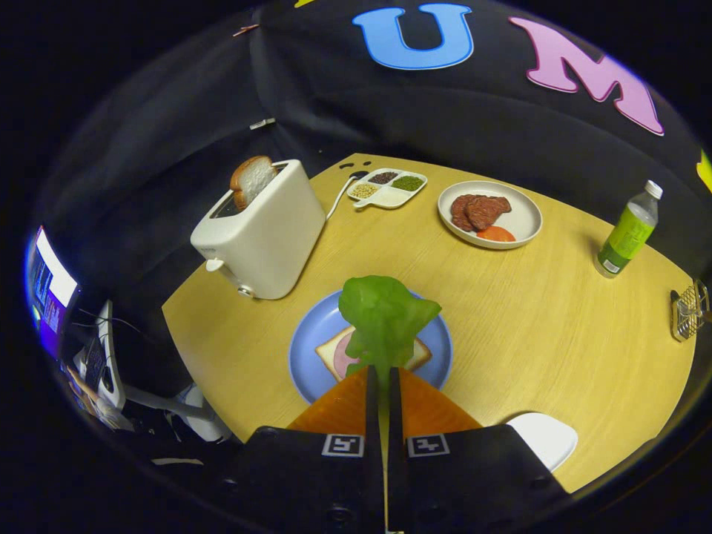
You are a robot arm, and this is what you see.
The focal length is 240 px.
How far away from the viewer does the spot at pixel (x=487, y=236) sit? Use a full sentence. The spot at pixel (x=487, y=236) has a depth from the camera of 36.1cm.
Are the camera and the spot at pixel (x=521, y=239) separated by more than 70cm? no
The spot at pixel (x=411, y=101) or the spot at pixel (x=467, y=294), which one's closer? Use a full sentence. Of the spot at pixel (x=411, y=101) and the spot at pixel (x=467, y=294), the one nearer the lens is the spot at pixel (x=467, y=294).
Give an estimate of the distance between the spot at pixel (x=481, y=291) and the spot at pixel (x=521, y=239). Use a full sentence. Measured in 3D, the distance from the spot at pixel (x=481, y=291) to the spot at pixel (x=521, y=239) is 14.7cm.
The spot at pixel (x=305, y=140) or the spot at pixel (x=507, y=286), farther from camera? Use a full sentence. Of the spot at pixel (x=305, y=140) and the spot at pixel (x=507, y=286), the one farther from the camera is the spot at pixel (x=305, y=140).
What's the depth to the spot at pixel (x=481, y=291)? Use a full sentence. The depth at the spot at pixel (x=481, y=291) is 31.3cm.
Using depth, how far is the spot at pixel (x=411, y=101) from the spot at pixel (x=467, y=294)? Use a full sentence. As the crow flies, the spot at pixel (x=411, y=101) to the spot at pixel (x=467, y=294) is 58.2cm.
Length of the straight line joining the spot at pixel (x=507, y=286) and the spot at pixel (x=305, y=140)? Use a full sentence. In the real scene, the spot at pixel (x=507, y=286) and the spot at pixel (x=305, y=140) are separated by 95.6cm, point to point.
